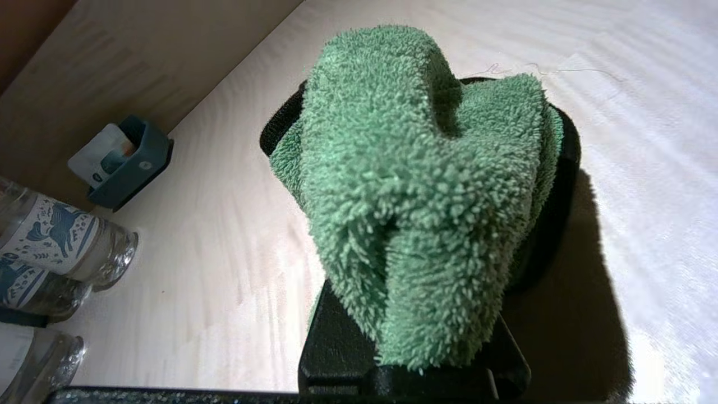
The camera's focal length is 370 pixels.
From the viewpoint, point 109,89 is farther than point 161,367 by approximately 6.1 inches.
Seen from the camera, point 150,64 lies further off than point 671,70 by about 10.4 inches.
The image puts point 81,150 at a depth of 16.9 inches.
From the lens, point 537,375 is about 5.2 inches away.
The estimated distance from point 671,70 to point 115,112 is 20.9 inches.
